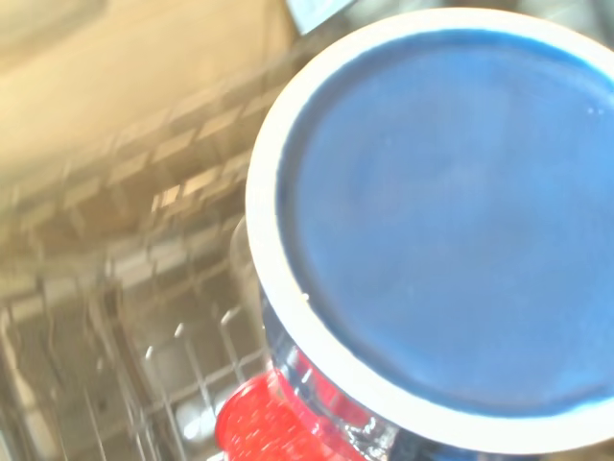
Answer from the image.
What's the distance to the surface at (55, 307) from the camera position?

52.7 cm

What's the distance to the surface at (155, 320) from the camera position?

53.2 cm

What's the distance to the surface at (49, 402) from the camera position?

52.7 cm

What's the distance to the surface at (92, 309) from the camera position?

52.9 cm

